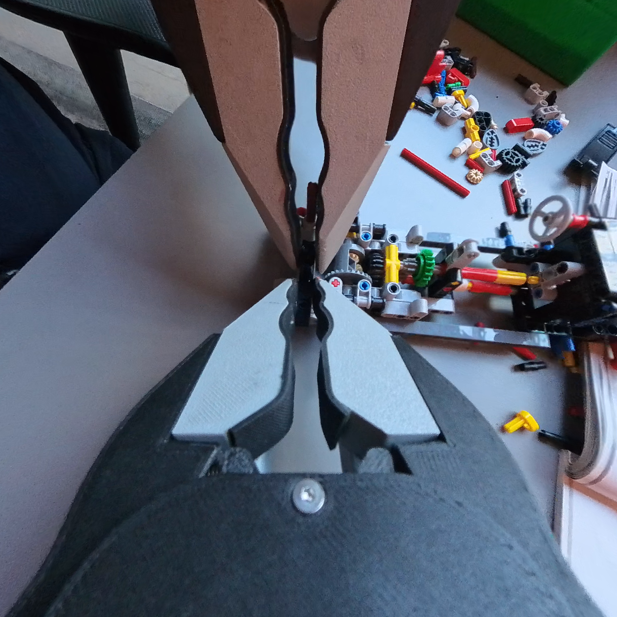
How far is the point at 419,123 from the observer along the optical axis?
237mm

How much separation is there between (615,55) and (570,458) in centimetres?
44.4

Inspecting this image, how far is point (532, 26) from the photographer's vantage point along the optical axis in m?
0.263

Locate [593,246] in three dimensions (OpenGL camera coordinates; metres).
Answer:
(0.145, 0.032, -0.139)

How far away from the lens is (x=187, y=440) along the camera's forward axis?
63 millimetres

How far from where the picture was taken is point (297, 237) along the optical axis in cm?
12.6

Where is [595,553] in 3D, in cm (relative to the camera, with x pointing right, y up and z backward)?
(14.8, -12.6, -14.1)

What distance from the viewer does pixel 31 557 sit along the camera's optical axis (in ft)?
0.387

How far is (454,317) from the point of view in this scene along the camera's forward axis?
0.180 m

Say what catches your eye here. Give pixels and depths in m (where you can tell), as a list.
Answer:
- green box (544, 27): 0.258 m
- dark red pin (311, 200)
- red axle (435, 173): 0.216 m

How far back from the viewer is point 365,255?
0.166 metres

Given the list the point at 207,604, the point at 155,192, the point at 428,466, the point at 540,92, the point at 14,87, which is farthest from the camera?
the point at 540,92

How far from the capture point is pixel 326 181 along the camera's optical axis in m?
0.106

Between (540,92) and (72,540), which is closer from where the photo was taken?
(72,540)

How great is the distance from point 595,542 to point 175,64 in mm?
477

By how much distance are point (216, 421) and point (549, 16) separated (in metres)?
0.426

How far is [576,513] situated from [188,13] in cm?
27.6

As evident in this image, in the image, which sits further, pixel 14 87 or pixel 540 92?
pixel 540 92
